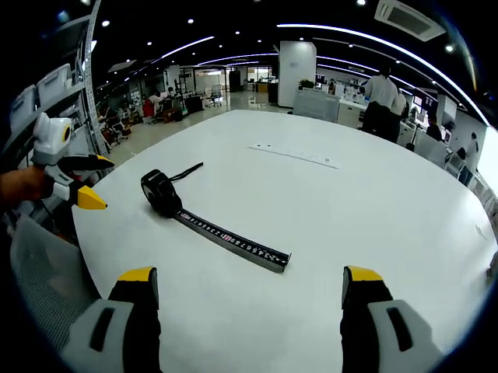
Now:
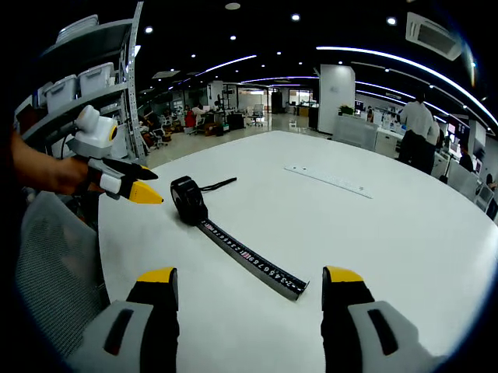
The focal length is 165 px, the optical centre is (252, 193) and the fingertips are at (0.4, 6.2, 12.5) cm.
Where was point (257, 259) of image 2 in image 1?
[238, 239]
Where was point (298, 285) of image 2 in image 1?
[282, 258]
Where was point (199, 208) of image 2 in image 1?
[172, 199]
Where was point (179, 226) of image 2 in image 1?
[155, 220]
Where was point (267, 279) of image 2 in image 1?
[251, 256]
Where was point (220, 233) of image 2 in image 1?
[197, 220]
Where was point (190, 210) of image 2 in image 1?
[164, 203]
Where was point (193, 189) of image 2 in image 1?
[164, 182]
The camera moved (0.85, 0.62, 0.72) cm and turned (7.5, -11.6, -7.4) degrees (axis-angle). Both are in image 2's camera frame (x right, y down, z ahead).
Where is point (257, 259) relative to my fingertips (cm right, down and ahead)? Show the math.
Same point in image 1: (238, 239)
Lens distortion: small
With the camera's turn undone = (238, 239) rotated by (-7.5, 11.6, 7.4) degrees = (264, 263)
Shift in x = 264 − 257 = 7 px, too small to triangulate
Depth by eye ≈ 23.1 cm
Right of the camera ≈ 0.7 cm
Down from the camera ≈ 9.8 cm
From the fingertips = (right, down, depth) − fingertips = (0.7, 9.8, 23.1) − (0.4, 6.2, 12.5) = (0.3, 3.6, 10.6) cm
Is that point where the fingertips would close? no
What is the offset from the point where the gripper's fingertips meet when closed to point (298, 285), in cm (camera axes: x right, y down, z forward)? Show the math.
Same point in image 1: (282, 258)
Lens distortion: too large to triangulate
Depth by eye ≈ 18.5 cm
Right of the camera ≈ 6.1 cm
Down from the camera ≈ 12.0 cm
From the fingertips = (right, down, depth) − fingertips = (6.1, 12.0, 18.5) − (0.4, 6.2, 12.5) = (5.7, 5.8, 6.0) cm
Is that point where the fingertips would close? no
